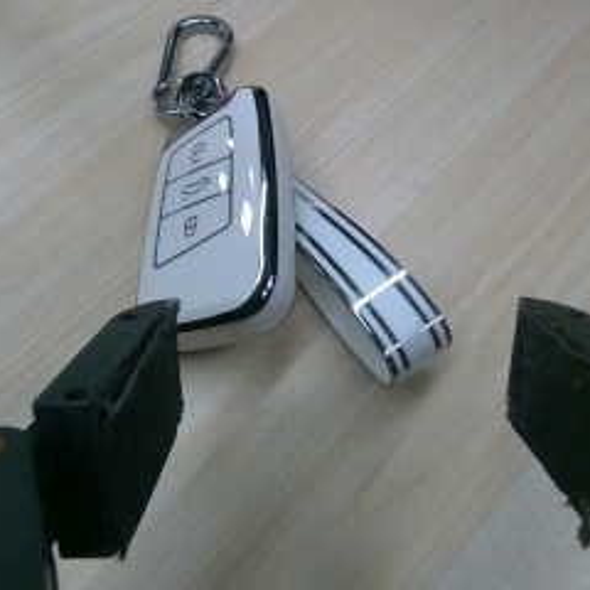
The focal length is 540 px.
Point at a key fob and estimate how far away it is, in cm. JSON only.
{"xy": [220, 232], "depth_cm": 12.4}
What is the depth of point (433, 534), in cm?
12.2
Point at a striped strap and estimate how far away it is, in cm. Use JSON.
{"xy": [382, 313], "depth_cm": 12.0}
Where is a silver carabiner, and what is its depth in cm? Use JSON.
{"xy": [197, 92], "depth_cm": 16.2}
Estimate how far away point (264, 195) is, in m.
0.12
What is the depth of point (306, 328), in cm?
14.0
